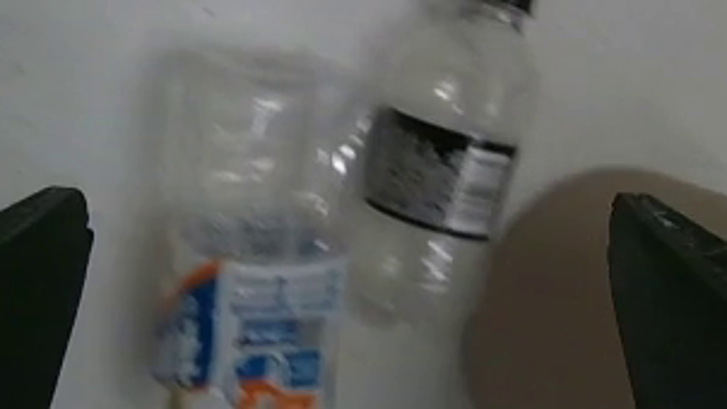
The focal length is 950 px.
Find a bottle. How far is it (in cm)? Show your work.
Position in the image: (460, 83)
Endpoints: (369, 127), (515, 157)
Span in pixels = sqrt((515 - 369)^2 + (157 - 127)^2) = 149 px
True span ≈ 6.2 cm
Depth = focal length * true span / span in pixels = 950 * 6.2 / 149 = 39.5 cm
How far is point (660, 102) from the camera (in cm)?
48.2
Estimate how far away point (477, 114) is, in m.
0.37
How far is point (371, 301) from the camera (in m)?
0.40
